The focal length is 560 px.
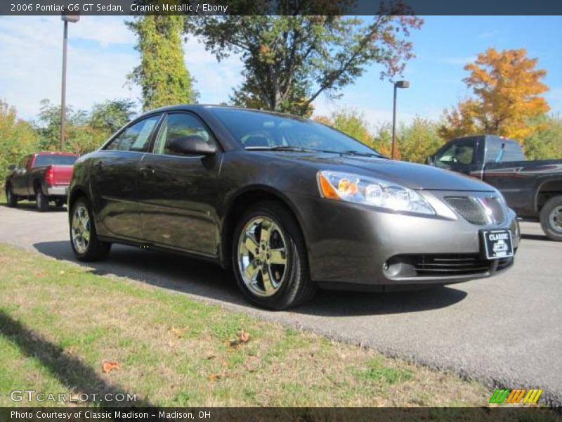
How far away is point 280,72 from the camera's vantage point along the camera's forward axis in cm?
2959

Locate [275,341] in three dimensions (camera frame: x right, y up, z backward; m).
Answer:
(-0.03, -0.75, -3.21)

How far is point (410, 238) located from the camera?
353 cm

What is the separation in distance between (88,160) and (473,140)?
7.19 m

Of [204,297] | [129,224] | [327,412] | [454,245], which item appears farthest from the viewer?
[129,224]

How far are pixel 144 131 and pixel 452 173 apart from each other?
117 inches

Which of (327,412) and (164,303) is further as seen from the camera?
(164,303)

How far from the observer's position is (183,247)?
473 cm

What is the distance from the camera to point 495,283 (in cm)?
496

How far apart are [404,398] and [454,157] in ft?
29.1

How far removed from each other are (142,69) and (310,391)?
3015 cm

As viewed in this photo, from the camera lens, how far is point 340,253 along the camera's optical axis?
11.8ft

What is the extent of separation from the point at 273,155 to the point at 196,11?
1106 inches

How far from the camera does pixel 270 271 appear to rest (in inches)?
156

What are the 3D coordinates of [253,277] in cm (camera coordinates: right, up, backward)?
(-20, -48, -409)

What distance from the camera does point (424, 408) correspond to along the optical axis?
2.35m

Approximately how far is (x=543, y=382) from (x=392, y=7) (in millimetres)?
28289

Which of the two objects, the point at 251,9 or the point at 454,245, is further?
the point at 251,9

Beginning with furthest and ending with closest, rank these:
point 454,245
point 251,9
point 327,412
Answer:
1. point 251,9
2. point 454,245
3. point 327,412

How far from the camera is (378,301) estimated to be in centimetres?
425

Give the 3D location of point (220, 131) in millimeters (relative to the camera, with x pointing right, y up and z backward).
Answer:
(-493, 642, -4555)

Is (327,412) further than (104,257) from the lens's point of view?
No

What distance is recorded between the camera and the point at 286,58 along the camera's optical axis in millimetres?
28844
